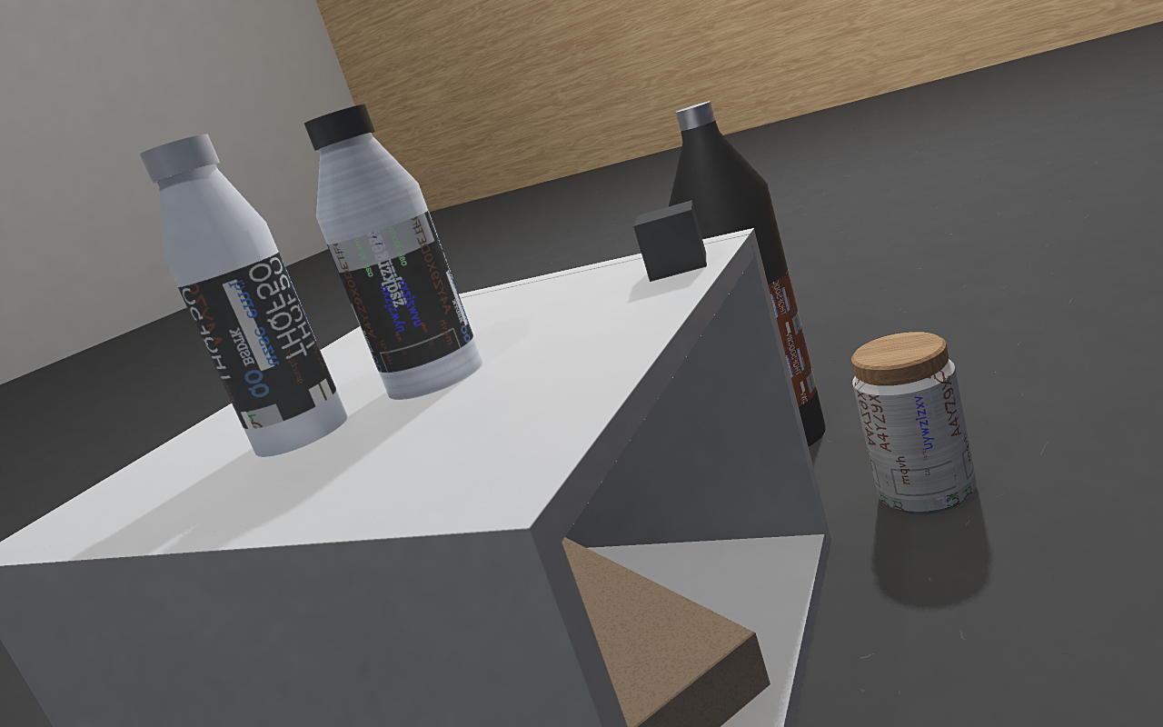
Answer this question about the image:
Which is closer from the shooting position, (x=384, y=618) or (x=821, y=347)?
(x=384, y=618)

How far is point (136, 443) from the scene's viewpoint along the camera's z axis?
1592mm

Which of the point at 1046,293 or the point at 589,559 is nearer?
the point at 589,559

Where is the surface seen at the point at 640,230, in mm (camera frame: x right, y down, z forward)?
(34, -77, 487)

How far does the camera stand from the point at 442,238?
3278 millimetres

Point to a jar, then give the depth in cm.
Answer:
(913, 423), 58.0 cm

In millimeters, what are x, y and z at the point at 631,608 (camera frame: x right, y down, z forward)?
(30, 151, 521)

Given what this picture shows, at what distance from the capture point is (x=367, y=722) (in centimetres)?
31.5

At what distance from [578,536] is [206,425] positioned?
0.993ft

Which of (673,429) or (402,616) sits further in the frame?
(673,429)

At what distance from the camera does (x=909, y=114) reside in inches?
100.81

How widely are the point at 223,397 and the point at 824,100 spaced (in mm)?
2682

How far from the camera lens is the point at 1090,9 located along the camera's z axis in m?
2.883

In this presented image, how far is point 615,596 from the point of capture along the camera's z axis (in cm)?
53.8

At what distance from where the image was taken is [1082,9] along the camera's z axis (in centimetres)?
289.5

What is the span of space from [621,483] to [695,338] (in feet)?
0.843

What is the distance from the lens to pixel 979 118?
6.908 ft

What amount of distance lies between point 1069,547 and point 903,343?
16.8 cm
